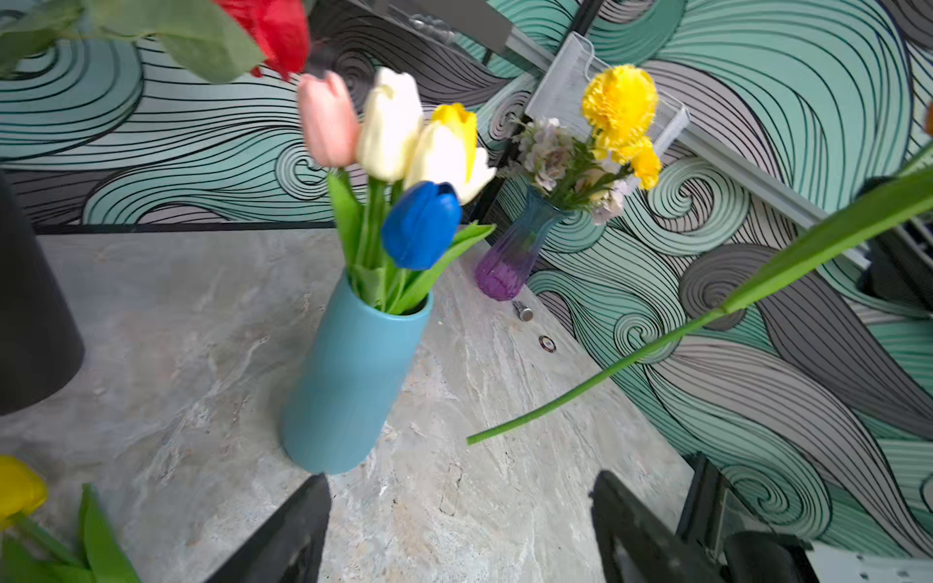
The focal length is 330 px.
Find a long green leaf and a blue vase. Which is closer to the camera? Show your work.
Long green leaf: at (474, 231), depth: about 23.8 cm
Blue vase: at (338, 407), depth: about 28.0 cm
Comparison: 23.8 < 28.0
Closer to the camera: long green leaf
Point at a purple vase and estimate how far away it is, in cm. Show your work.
Location: (503, 270)
Edges: (487, 295), (548, 203)
Size in pixels = sqrt((548 - 487)^2 + (295 - 203)^2) = 110 px
Actual size: about 22.1 cm
Distance = focal length * actual size / size in pixels = 330 * 22.1 / 110 = 66.3 cm
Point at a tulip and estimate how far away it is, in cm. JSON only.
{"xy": [325, 106], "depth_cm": 17.5}
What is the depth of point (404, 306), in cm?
23.7
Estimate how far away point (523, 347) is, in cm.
64.4
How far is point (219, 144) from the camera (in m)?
0.463
